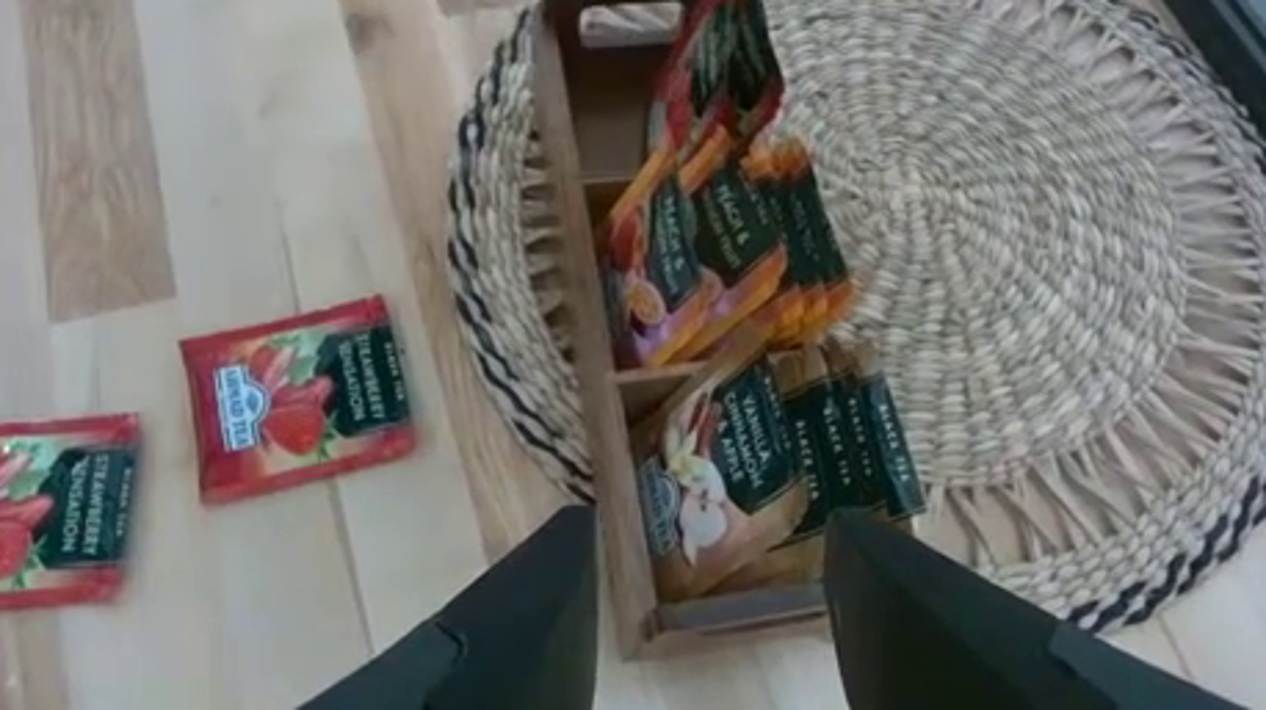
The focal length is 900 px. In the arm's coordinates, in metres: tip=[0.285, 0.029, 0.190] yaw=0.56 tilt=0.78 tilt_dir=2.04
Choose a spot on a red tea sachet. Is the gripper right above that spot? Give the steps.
Red tea sachet: pixel (6, 542)
Going straight down, the gripper lands at: (602, 687)
Offset right in the image ~ -0.200 m
Offset up in the image ~ 0.043 m
Image right, in the arm's axes = (cos(yaw), sin(yaw)) = (cos(0.56), sin(0.56)) = (0.847, 0.531)
Image up, in the arm's axes = (-sin(yaw), cos(yaw)) = (-0.531, 0.847)
Move = offset right * image right + offset up * image up = -0.200 * (0.847, 0.531) + 0.043 * (-0.531, 0.847) = (-0.192, -0.070) m
New position = tip + move = (0.285, 0.029) + (-0.192, -0.070) = (0.093, -0.041) m
Length of the move = sqrt((-0.192)**2 + (-0.070)**2) = 0.204 m
Lined up (within 0.02 m)? 0.204 >= 0.02, so no
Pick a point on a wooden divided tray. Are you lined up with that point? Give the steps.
Wooden divided tray: pixel (598, 70)
Going straight down, the gripper lands at: (602, 687)
Offset right in the image ~ -0.007 m
Offset up in the image ~ 0.239 m
Image right, in the arm's axes = (cos(yaw), sin(yaw)) = (cos(0.56), sin(0.56)) = (0.847, 0.531)
Image up, in the arm's axes = (-sin(yaw), cos(yaw)) = (-0.531, 0.847)
Move = offset right * image right + offset up * image up = -0.007 * (0.847, 0.531) + 0.239 * (-0.531, 0.847) = (-0.133, 0.199) m
New position = tip + move = (0.285, 0.029) + (-0.133, 0.199) = (0.152, 0.228) m
Length of the move = sqrt((-0.133)**2 + 0.199**2) = 0.239 m
Lined up (within 0.02 m)? 0.239 >= 0.02, so no
